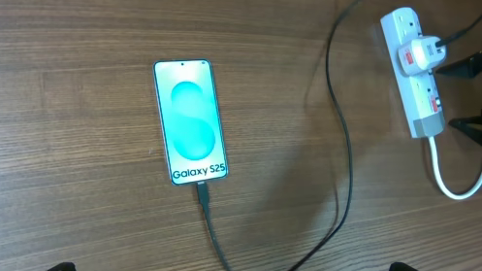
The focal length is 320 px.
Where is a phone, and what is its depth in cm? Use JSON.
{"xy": [182, 76], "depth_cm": 37.3}
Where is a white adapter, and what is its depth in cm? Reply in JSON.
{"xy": [401, 21], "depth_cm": 48.7}
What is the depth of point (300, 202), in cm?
43.1
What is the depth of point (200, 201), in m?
0.379
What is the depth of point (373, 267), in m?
0.471
